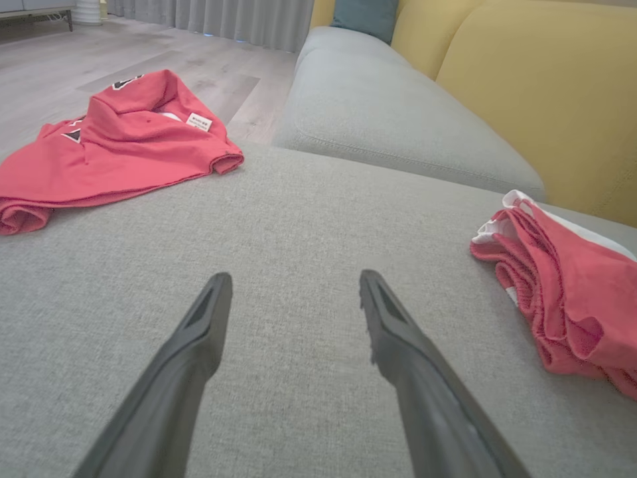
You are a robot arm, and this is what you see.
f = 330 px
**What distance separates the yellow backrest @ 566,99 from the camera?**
29.4 inches

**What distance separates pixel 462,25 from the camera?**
54.0 inches

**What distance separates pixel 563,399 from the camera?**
8.1 inches

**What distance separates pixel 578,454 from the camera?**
7.1 inches

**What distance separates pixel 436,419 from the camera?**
2.4 inches

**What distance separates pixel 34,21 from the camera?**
91.4 inches

